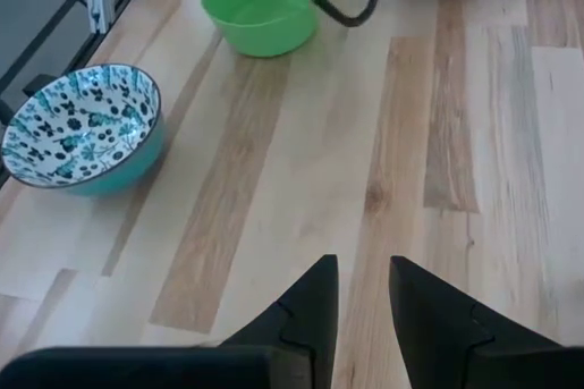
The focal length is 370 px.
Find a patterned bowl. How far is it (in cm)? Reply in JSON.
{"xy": [83, 134], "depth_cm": 31.8}
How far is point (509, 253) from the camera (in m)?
0.25
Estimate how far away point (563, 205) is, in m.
0.26
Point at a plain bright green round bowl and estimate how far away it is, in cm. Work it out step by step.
Position in the image: (267, 26)
Edges: (219, 28), (315, 28)
Size in pixels = 315 − 219 = 96 px
True size ≈ 9.0 cm
Distance = focal length × true size ÷ size in pixels = 370 × 9.0 ÷ 96 = 34.7 cm
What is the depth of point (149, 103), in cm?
30.6
